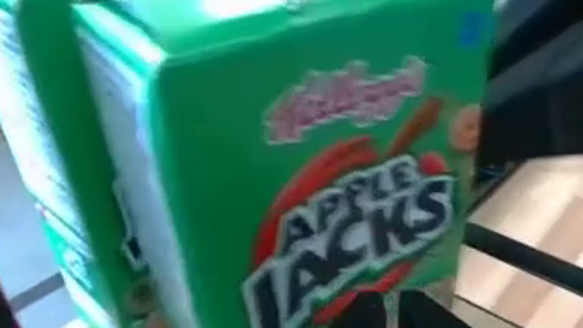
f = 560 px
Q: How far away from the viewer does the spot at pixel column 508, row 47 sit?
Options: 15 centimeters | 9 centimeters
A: 15 centimeters
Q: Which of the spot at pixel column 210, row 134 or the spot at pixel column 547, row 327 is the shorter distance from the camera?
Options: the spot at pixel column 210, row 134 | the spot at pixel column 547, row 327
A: the spot at pixel column 210, row 134
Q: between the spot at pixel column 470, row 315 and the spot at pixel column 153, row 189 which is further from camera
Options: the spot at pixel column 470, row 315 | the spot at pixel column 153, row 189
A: the spot at pixel column 470, row 315
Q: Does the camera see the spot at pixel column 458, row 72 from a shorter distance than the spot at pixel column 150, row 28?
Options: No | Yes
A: No
